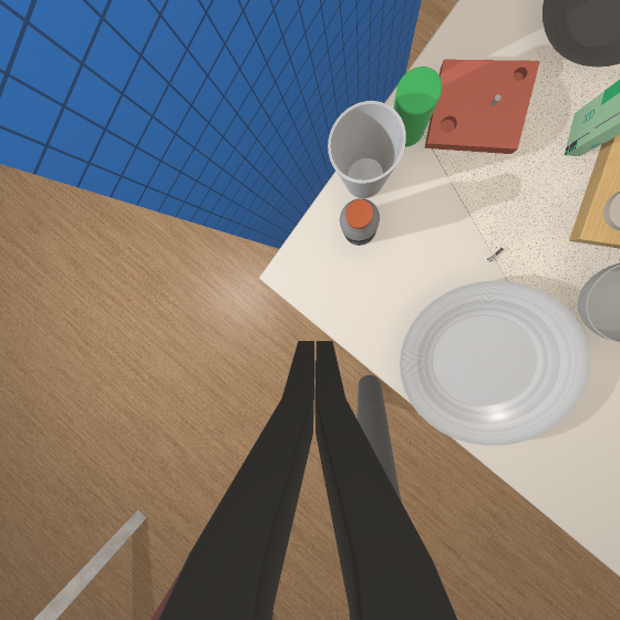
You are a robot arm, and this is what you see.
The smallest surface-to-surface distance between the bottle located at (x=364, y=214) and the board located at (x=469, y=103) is 11 cm.
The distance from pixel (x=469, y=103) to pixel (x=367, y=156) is 13 cm.
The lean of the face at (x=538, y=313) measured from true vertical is 65 deg.
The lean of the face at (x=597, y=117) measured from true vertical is 0 deg.
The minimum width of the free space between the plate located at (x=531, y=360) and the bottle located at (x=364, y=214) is 12 cm.
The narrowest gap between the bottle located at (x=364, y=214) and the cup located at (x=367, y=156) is 1 cm.
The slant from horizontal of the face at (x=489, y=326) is 0 deg.
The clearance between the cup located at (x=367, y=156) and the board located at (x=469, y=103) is 5 cm.
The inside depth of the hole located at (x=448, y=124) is 1 cm.
